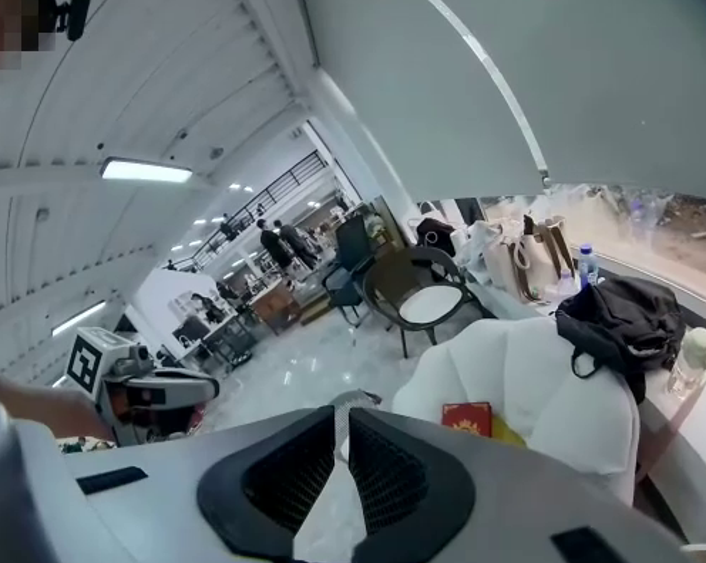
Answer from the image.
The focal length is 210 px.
depth of the surface at column 389, row 374 - 4.5 feet
the surface at column 406, row 309 distance from viewpoint - 4.0 feet
the surface at column 504, row 435 or the surface at column 268, row 307 nearer camera - The surface at column 504, row 435
the surface at column 241, row 145–the surface at column 504, row 435 distance - 13.4 feet
